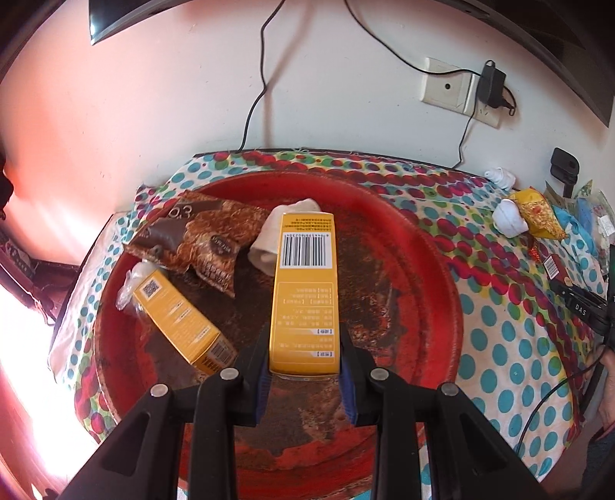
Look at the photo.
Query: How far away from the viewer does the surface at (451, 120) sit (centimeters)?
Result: Somewhere near 30.0cm.
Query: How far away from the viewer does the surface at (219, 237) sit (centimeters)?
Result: Somewhere near 18.2cm.
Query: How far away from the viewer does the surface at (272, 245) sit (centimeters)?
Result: Somewhere near 19.5cm.
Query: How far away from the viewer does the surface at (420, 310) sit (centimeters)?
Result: Somewhere near 20.3cm.
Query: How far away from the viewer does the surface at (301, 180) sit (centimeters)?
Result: Somewhere near 27.4cm.
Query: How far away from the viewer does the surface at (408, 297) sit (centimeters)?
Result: Somewhere near 21.2cm.
